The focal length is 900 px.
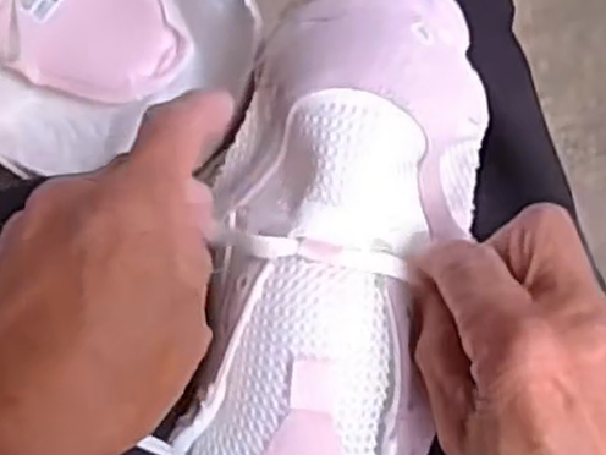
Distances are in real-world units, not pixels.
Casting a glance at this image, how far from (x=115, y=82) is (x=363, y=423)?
8.83 inches

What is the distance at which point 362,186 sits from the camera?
317mm

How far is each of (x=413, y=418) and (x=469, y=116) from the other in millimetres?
111

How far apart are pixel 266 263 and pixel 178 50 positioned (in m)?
0.167

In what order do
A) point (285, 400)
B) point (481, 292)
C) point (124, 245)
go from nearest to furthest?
point (124, 245) → point (481, 292) → point (285, 400)

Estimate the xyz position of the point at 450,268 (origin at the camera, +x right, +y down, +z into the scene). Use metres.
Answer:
(0.047, 0.013, 0.293)

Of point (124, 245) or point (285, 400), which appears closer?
point (124, 245)

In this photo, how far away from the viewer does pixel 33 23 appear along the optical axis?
47.3 cm

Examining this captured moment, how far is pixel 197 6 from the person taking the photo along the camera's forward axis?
1.430 ft

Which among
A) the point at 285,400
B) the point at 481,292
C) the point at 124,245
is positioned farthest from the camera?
the point at 285,400

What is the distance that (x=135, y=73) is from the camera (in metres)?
0.444

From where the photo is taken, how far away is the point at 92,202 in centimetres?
24.8

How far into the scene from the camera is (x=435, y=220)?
1.133ft

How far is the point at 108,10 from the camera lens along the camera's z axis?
46.3 cm

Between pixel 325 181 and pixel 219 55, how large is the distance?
0.143m

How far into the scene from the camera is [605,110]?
0.755 meters

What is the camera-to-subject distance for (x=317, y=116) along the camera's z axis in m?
0.320

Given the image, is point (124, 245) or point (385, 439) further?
point (385, 439)

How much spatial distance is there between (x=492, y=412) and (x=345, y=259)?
7.8cm

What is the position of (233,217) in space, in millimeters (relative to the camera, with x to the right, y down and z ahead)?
(-27, -4, 352)

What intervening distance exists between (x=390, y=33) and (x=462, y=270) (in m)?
0.093

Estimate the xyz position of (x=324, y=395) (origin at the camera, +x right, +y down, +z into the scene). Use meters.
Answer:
(0.008, 0.059, 0.318)

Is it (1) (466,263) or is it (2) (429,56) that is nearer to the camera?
(1) (466,263)
